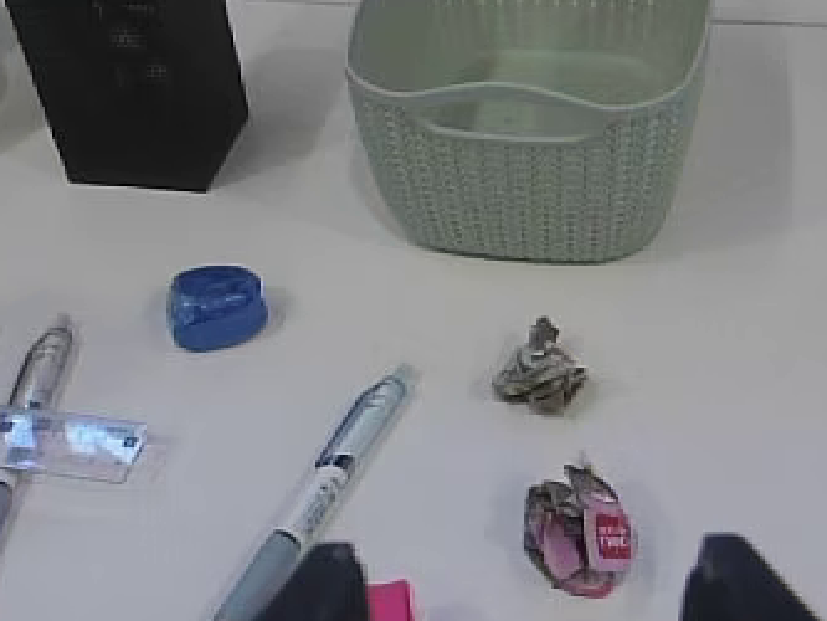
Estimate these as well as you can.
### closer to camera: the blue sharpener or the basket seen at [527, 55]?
The blue sharpener

